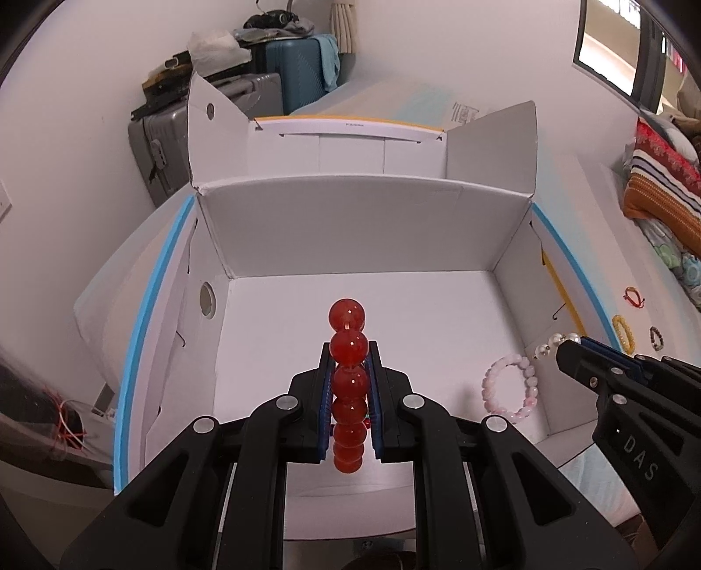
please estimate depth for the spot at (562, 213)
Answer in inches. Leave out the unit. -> 18.2
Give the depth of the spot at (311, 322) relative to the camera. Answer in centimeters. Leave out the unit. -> 26.2
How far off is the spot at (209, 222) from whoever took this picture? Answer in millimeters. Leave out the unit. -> 219
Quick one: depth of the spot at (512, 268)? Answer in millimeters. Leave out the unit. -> 277
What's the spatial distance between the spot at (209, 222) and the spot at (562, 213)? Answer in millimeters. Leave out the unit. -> 681
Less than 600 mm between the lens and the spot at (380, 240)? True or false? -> True
